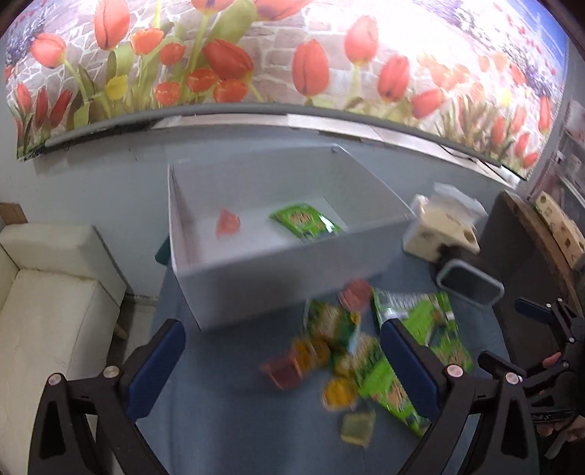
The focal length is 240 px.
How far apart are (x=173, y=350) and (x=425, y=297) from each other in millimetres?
351

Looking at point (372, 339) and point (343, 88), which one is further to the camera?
point (343, 88)

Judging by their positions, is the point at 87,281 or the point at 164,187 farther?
the point at 87,281

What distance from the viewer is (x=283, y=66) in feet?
0.990

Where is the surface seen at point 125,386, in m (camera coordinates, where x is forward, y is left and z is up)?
(0.051, 0.054, -0.048)

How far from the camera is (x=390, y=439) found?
0.182 meters

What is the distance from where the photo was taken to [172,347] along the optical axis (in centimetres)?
8.5

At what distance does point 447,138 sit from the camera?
0.390 meters

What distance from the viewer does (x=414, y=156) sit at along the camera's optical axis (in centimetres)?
46.3

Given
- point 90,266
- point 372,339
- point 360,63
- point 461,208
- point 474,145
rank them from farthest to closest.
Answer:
point 90,266
point 474,145
point 461,208
point 360,63
point 372,339

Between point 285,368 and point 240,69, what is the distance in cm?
41.4

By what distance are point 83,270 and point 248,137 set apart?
63.3 cm

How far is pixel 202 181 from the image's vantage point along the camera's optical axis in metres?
0.341

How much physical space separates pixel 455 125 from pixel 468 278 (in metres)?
0.311

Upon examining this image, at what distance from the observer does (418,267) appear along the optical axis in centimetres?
38.1

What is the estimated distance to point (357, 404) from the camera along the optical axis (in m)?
0.216

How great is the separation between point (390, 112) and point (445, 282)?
1.026 ft

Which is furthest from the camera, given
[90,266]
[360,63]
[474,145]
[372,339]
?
[90,266]

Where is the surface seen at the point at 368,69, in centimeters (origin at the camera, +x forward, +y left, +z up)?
(30.7, -12.7, 28.0)

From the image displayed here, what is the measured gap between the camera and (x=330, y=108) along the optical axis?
35.4cm

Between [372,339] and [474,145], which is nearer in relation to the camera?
[372,339]

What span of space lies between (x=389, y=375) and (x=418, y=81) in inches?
18.19

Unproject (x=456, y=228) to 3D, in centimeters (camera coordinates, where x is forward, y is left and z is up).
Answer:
(34.8, -29.0, 2.0)
